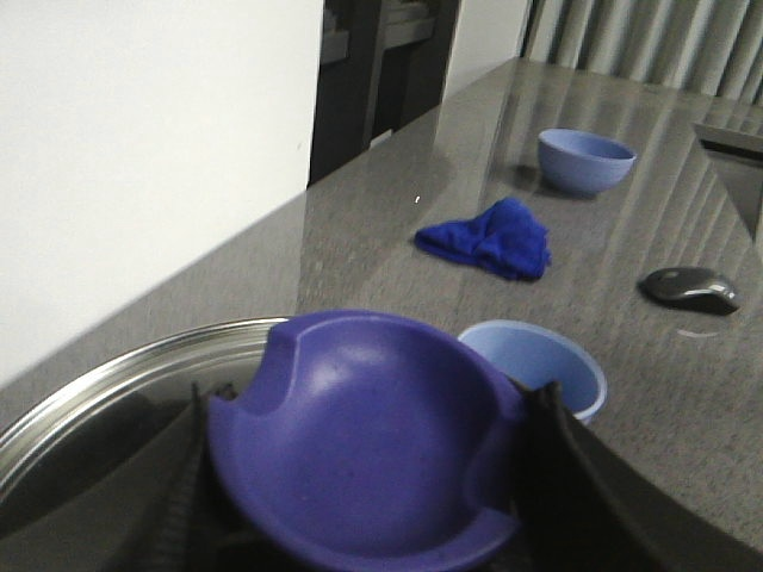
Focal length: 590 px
**Question:** Please work out how wide the small blue bowl at (584, 163) is. A rough figure will do. Tell me briefly.
**Answer:** About 13cm, judging by the image.

**Question:** Give me the depth of the dark mouse. A rough figure will do. Tell me briefly.
**Answer:** I'd estimate 63cm.

